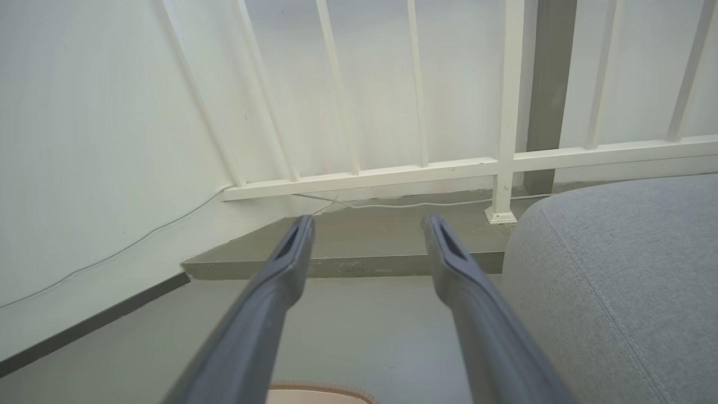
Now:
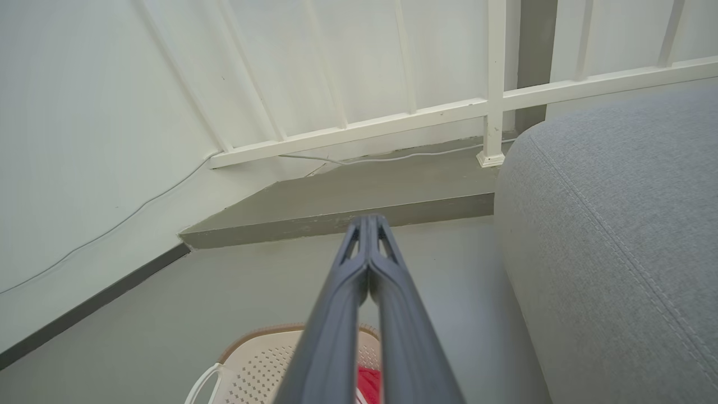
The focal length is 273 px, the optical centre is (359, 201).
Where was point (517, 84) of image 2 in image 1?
[526, 146]
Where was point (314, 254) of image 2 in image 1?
[315, 298]
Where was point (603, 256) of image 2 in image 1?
[616, 357]
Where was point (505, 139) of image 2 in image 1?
[513, 196]
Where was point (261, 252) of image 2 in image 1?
hidden
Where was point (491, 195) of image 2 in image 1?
[500, 255]
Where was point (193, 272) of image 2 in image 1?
[190, 304]
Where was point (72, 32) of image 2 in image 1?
[110, 66]
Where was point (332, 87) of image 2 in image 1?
[349, 136]
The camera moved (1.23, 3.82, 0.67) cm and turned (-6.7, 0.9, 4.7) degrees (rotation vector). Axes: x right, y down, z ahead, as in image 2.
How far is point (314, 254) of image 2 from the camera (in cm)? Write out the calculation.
Match in image 1: (315, 298)
Lens distortion: small
Corrected for the turn = (315, 298) rotated by (6.7, -0.9, -4.7) degrees = (319, 267)
Disparity in y = 267 - 254 = 13 px
Pixels from centre = 267 - 201 = 66 px
Depth = (focal length · move down - pixels from centre · move ahead) / disparity = (273 · 3.82 - 66 · 0.67) / 13 = (1042.86 - 44.22) / 13 = 998.64 / 13 = 76.8 cm
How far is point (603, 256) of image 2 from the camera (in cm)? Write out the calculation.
Match in image 1: (616, 357)
Lens distortion: too large to triangulate
Depth by eye ≈ 22.0 cm
